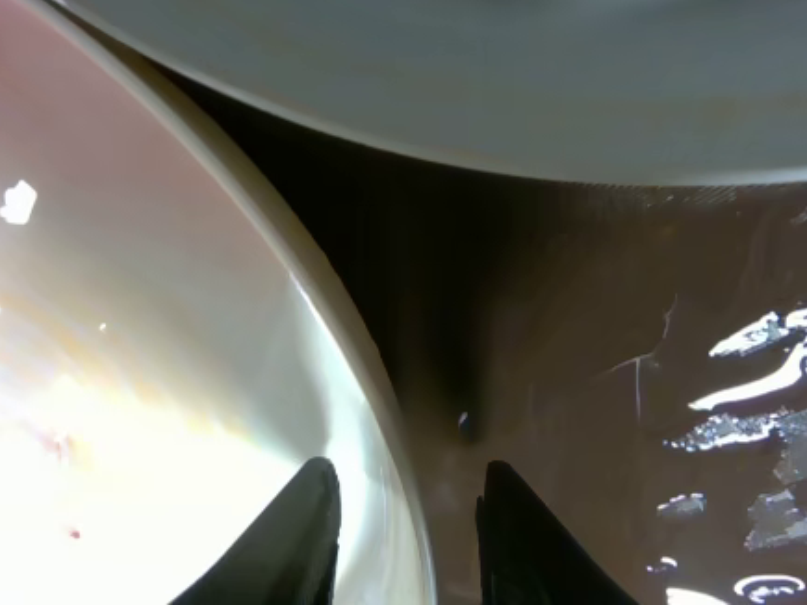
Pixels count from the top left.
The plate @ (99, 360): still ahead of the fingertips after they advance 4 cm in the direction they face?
no

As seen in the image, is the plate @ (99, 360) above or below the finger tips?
above

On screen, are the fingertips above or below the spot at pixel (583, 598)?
above

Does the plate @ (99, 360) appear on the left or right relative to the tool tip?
left

